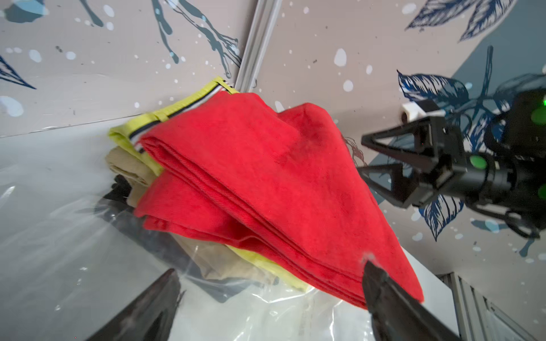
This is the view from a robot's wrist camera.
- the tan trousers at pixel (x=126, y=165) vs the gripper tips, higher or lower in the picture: higher
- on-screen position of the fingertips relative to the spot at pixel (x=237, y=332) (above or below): above
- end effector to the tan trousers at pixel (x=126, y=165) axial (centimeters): 12.9
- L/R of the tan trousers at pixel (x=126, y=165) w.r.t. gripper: left
